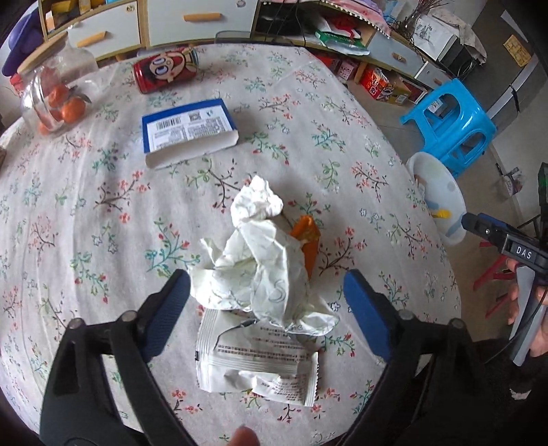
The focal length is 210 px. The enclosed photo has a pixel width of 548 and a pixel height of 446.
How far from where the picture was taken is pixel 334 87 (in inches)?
11.67

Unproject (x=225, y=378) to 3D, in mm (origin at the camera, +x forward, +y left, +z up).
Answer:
(115, 29, -116)

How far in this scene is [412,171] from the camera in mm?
285

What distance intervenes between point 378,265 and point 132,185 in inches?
10.00

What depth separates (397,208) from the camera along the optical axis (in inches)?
8.81

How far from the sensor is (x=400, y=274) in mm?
190

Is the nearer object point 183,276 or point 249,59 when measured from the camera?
point 183,276

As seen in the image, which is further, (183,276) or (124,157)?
(124,157)

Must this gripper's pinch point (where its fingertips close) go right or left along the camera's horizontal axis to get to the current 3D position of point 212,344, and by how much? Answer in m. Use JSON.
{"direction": "left", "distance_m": 0.037}

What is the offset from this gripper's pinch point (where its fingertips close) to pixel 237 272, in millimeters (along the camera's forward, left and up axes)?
(2, 18, -2)

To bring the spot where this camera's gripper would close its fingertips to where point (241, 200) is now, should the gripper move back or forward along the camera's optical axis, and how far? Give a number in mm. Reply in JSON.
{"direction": "forward", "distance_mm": 40}

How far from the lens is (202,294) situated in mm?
143

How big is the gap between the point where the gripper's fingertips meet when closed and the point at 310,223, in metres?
0.055

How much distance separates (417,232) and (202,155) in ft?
0.880

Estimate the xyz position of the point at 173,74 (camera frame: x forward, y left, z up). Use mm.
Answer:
(201, 115, 176)

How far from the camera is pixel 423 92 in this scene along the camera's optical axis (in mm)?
1007

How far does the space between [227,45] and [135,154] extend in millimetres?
285

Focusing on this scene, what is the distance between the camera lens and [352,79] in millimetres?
935

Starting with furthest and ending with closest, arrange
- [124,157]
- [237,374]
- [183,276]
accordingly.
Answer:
[124,157] → [237,374] → [183,276]

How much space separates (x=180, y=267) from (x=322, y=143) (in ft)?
0.665

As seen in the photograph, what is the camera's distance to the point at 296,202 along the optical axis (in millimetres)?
199

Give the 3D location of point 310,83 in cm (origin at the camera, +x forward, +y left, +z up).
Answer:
(28.5, -7.0, 21.0)

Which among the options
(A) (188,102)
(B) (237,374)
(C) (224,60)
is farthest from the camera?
(C) (224,60)

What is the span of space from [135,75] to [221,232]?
222mm

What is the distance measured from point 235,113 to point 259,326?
8.79 inches

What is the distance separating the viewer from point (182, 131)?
0.567 feet
